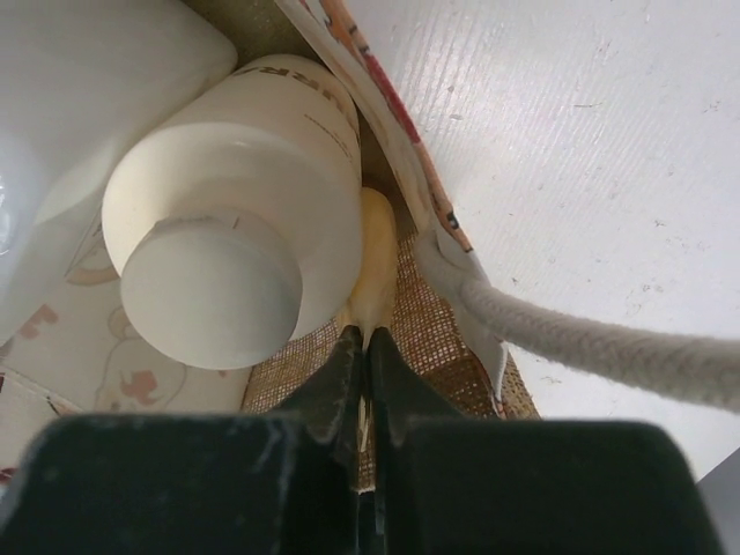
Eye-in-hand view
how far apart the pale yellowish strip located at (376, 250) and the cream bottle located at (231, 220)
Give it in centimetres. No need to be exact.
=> Just about 7 cm.
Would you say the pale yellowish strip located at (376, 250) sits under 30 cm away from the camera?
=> Yes
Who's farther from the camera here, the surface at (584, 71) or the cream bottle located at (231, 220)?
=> I think the surface at (584, 71).
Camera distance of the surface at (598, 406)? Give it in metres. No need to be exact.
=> I'd estimate 0.35 m.
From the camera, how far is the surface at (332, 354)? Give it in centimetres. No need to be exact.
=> Roughly 12 cm.
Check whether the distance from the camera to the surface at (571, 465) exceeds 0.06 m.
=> No
